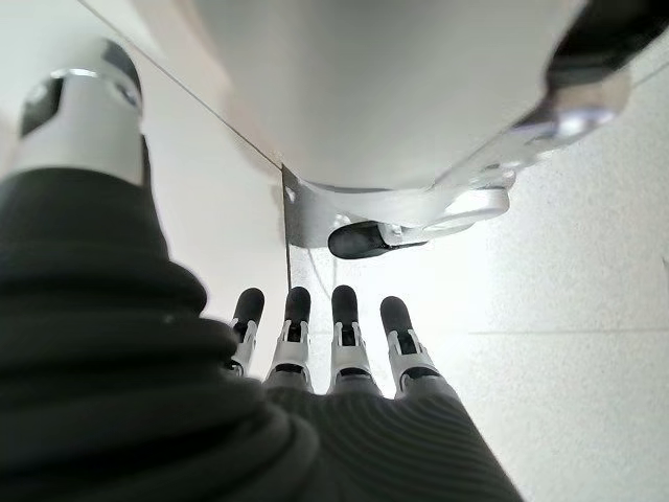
Can you tell if the surface at (20,61) is more than 7 centimetres away from the camera? Reply YES or NO.
Answer: YES
30 centimetres: is the surface at (375,228) farther than that from the camera? Reply YES or NO.
Answer: YES
Tell me if the surface at (217,201) is farther away than the surface at (485,307). Reply YES or NO.
Answer: NO
Say the depth of the surface at (168,43).
Answer: The range from the camera to the surface at (168,43) is 27.0 centimetres.
How far does the camera sit from the surface at (609,425)?
Answer: The scene depth at the surface at (609,425) is 52.8 centimetres.
